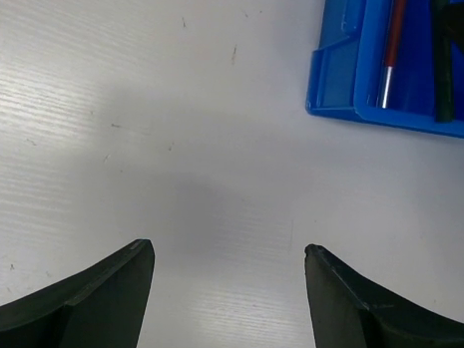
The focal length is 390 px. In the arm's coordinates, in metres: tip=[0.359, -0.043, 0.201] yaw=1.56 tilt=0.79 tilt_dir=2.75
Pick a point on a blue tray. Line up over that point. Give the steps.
Blue tray: pixel (347, 59)
Where the gripper would land: (157, 191)
Gap right in the picture ≈ 0.132 m
Gap up in the picture ≈ 0.102 m
Picture right, in the arm's axes = (cos(yaw), sin(yaw)) = (cos(1.56), sin(1.56)) = (0.011, 1.000)
Picture up, in the arm's axes = (-sin(yaw), cos(yaw)) = (-1.000, 0.011)
Move = gap right · picture right + gap up · picture up = 0.132 · (0.011, 1.000) + 0.102 · (-1.000, 0.011) = (-0.101, 0.133) m
Target = tip + move = (0.359, -0.043) + (-0.101, 0.133) = (0.258, 0.090) m
Distance to move = √((-0.101)² + 0.133²) = 0.167 m
Lined up before the move (within 0.02 m)? 0.167 ≥ 0.02, so no
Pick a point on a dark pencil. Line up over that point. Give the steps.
Dark pencil: pixel (443, 66)
Where the gripper would land: (157, 191)
Gap right in the picture ≈ 0.188 m
Gap up in the picture ≈ 0.095 m
Picture right, in the arm's axes = (cos(yaw), sin(yaw)) = (cos(1.56), sin(1.56)) = (0.011, 1.000)
Picture up, in the arm's axes = (-sin(yaw), cos(yaw)) = (-1.000, 0.011)
Move = gap right · picture right + gap up · picture up = 0.188 · (0.011, 1.000) + 0.095 · (-1.000, 0.011) = (-0.093, 0.189) m
Target = tip + move = (0.359, -0.043) + (-0.093, 0.189) = (0.266, 0.146) m
Distance to move = √((-0.093)² + 0.189²) = 0.211 m
Lined up before the move (within 0.02 m)? 0.211 ≥ 0.02, so no
